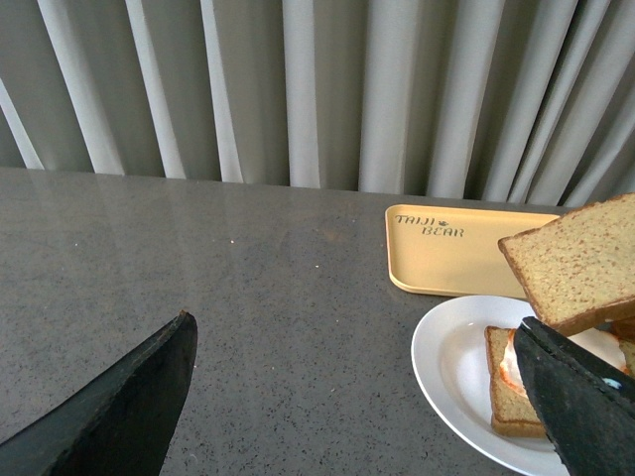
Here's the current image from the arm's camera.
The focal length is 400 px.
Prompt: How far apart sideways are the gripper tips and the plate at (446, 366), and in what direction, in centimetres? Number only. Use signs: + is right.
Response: +11.7

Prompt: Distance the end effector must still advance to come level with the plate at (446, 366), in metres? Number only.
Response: 0.192

